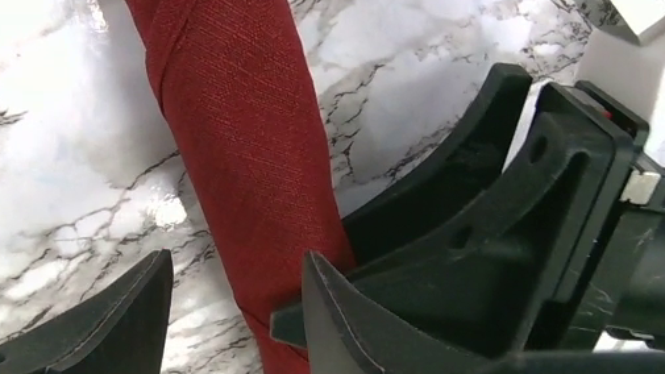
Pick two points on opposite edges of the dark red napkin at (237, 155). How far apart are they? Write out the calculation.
Physical span ~ 5.0 cm
Edge pixels: (189, 172), (322, 126)
Apparent span = sqrt((322 - 189)**2 + (172 - 126)**2) = 141 px
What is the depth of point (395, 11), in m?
0.23
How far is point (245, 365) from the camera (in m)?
0.24
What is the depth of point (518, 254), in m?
0.15
